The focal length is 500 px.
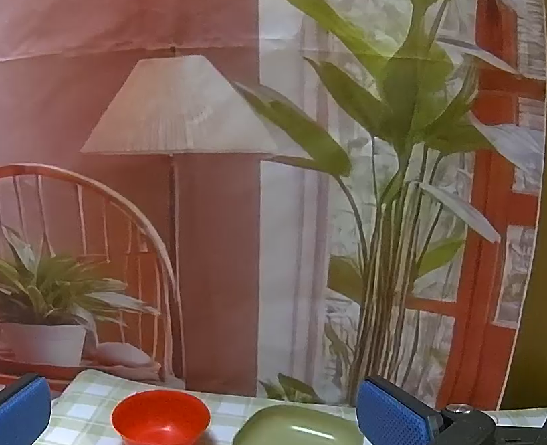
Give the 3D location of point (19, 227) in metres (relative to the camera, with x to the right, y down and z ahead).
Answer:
(-0.344, 0.004, 0.620)

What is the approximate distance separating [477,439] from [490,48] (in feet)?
1.980

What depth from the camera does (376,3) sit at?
556 mm

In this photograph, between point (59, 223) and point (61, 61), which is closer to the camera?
point (61, 61)

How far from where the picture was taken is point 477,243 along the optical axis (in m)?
0.638

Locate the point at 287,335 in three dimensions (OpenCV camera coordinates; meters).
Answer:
(0.021, 0.159, 0.694)

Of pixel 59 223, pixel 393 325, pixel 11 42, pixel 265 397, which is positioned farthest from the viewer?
pixel 265 397

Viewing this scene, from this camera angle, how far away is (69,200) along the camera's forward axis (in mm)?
611

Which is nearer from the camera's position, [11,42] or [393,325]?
[11,42]

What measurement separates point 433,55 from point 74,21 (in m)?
0.440

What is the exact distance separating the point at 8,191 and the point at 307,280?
0.420 meters

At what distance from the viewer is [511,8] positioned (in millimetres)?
555

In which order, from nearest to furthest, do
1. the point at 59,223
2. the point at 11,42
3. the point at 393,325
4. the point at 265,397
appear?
the point at 11,42
the point at 59,223
the point at 393,325
the point at 265,397

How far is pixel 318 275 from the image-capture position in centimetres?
66.1

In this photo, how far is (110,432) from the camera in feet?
1.849

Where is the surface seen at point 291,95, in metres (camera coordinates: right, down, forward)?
(0.024, -0.151, 0.584)

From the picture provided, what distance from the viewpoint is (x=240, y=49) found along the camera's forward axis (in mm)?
563

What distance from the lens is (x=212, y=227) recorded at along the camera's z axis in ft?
2.085

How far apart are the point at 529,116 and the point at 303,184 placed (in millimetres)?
322

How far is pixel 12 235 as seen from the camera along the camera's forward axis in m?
0.624

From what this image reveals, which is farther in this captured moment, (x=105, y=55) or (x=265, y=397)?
(x=265, y=397)

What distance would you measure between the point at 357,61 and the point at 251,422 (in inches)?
17.87

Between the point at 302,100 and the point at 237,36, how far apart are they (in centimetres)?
10.8
